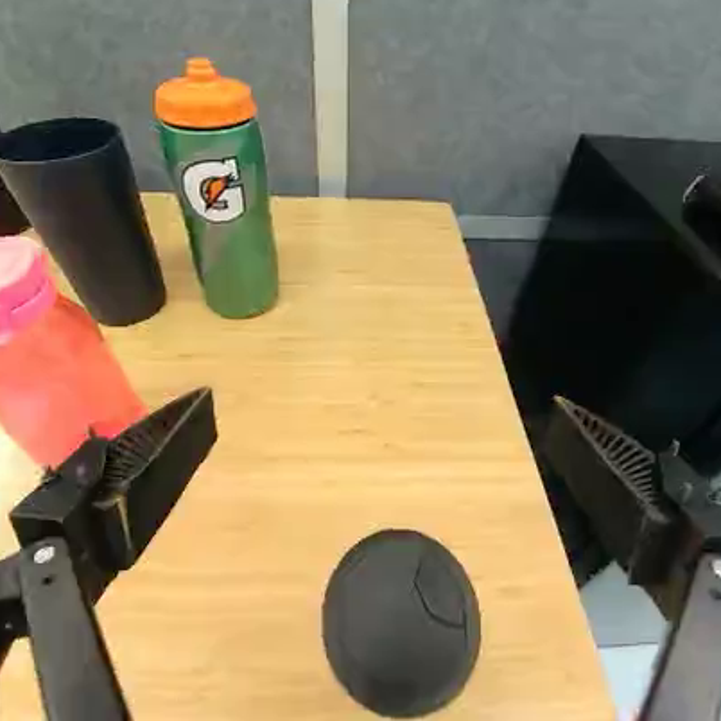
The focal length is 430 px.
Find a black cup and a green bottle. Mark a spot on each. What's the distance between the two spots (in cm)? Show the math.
Black cup: at (67, 169), depth ≈ 31.1 cm
Green bottle: at (207, 110), depth ≈ 31.0 cm
Difference in the image plane ≈ 11.2 cm
Depth difference = 31.1 − 31.0 = 0.1 cm
Distance = √(difference in the image plane² + depth difference²) = √(11.2² + 0.1²) = 11.2 cm
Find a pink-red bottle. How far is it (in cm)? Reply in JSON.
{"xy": [38, 366], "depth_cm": 22.6}
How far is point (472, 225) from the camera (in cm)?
71.5
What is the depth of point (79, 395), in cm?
25.2
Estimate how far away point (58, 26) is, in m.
0.50
